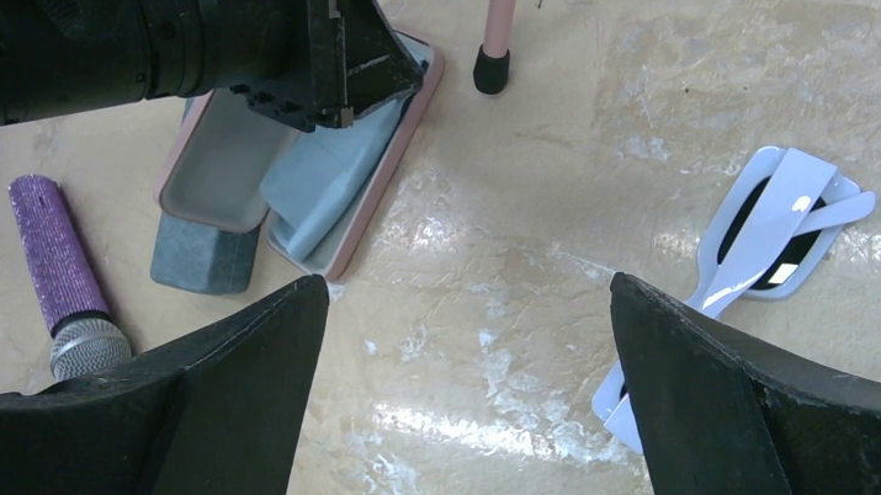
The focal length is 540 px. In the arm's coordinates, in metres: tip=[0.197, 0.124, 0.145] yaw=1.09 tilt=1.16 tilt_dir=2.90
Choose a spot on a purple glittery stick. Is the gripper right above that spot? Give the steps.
Purple glittery stick: at (62, 276)
Going straight down, the gripper lands at: (595, 343)
Error right in the picture ≈ -0.419 m
Error up in the picture ≈ 0.062 m
Picture right, in the arm's axes = (cos(yaw), sin(yaw)) = (cos(1.09), sin(1.09)) = (0.462, 0.887)
Picture up, in the arm's axes = (-sin(yaw), cos(yaw)) = (-0.887, 0.462)
Move = error right × picture right + error up × picture up = -0.419 × (0.462, 0.887) + 0.062 × (-0.887, 0.462) = (-0.249, -0.343) m
New position = tip + move = (0.197, 0.124) + (-0.249, -0.343) = (-0.052, -0.219) m
Length of the move = √((-0.249)² + (-0.343)²) = 0.424 m
Lined up (within 0.02 m)? 0.424 ≥ 0.02, so no
